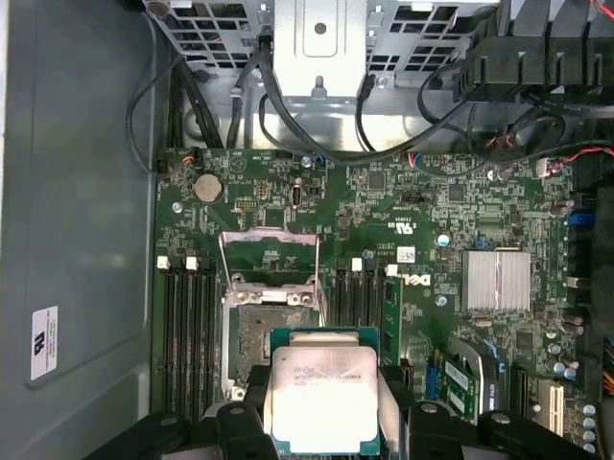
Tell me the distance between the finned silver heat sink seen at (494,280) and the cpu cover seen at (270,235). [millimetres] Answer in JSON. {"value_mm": 160}
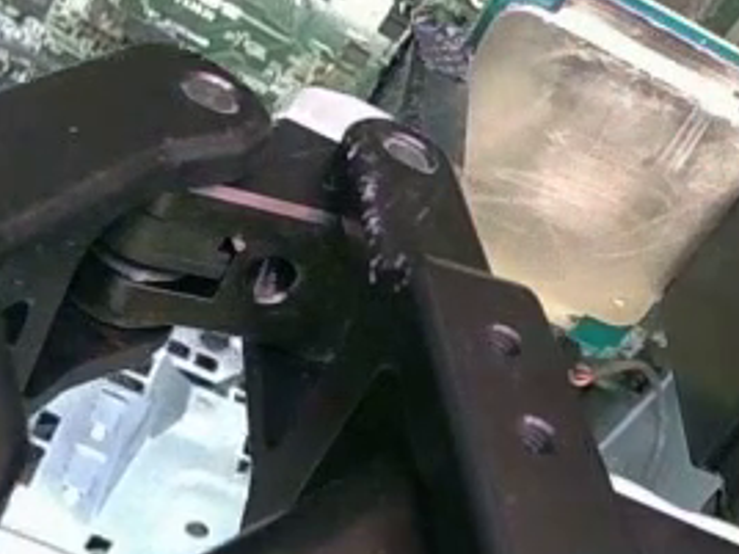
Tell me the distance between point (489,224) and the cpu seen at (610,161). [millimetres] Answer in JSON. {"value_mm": 19}
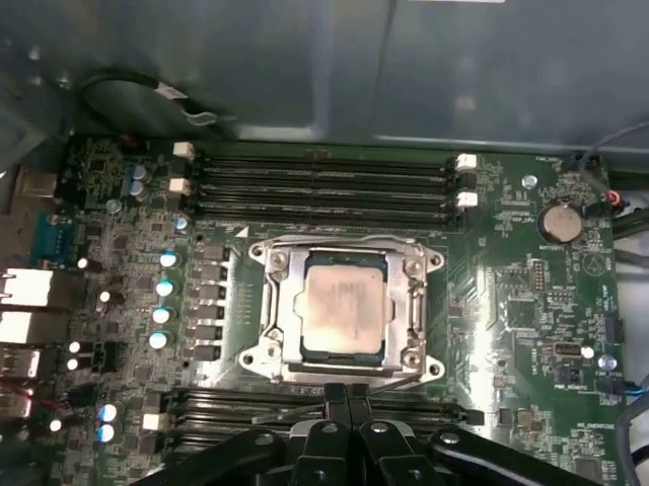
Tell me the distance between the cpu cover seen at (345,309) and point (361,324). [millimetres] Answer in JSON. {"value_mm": 11}
